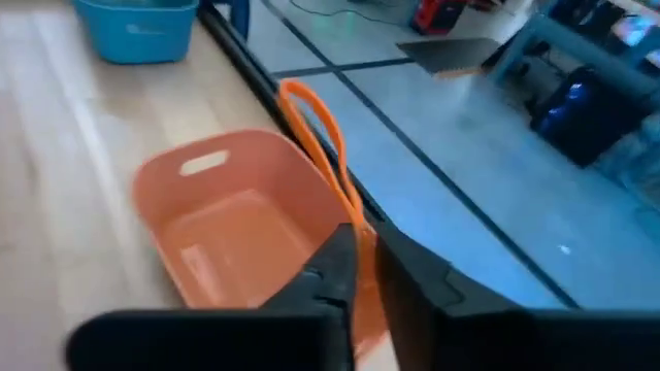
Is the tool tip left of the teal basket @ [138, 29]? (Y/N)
N
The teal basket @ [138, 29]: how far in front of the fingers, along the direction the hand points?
23.3 cm from the fingertips.
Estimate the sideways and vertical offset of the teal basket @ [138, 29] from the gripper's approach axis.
Go 18.2 cm to the left and 8.2 cm up.
